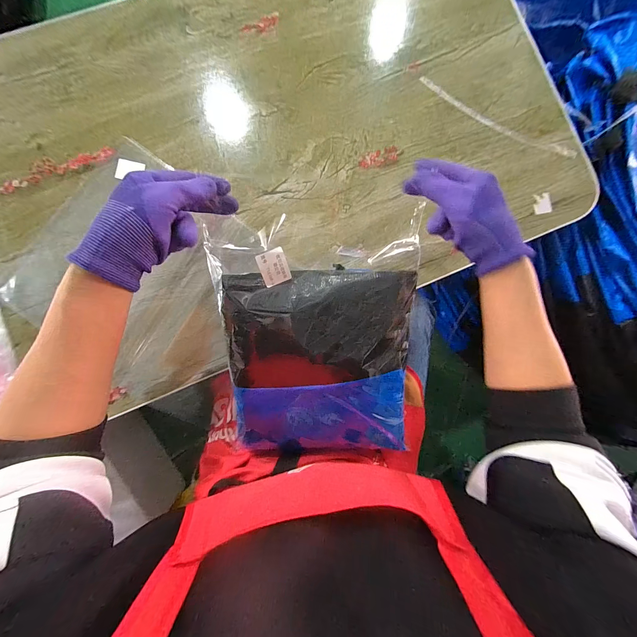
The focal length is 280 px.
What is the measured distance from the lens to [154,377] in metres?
0.42

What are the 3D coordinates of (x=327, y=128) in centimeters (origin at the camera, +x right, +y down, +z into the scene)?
(1.4, -30.3, 44.9)

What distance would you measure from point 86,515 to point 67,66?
2.028 feet

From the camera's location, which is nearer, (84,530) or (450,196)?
(84,530)

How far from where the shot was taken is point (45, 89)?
1.401ft

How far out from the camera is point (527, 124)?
0.47m

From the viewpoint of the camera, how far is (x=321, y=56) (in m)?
0.46

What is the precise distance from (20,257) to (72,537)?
40.1cm

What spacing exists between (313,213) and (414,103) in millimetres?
250

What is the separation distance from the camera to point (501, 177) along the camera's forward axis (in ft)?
1.54

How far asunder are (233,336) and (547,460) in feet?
1.09

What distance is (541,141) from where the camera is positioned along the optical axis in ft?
1.54

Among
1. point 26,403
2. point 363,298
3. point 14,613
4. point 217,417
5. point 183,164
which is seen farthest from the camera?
point 217,417

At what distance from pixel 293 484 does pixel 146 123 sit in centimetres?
54.2

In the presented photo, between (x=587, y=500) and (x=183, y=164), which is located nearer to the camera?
(x=587, y=500)

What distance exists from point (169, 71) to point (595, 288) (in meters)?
0.82

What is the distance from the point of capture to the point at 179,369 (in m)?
0.43

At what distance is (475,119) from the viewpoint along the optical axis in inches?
18.23

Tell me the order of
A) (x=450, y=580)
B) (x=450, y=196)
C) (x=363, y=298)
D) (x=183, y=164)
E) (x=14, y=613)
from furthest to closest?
(x=183, y=164) → (x=363, y=298) → (x=450, y=196) → (x=450, y=580) → (x=14, y=613)

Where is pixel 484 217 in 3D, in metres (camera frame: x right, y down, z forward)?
(0.170, -0.104, 0.290)

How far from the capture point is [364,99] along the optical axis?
1.483ft

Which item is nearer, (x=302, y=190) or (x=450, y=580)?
(x=450, y=580)

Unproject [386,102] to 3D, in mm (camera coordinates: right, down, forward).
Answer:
(110, -349, 455)
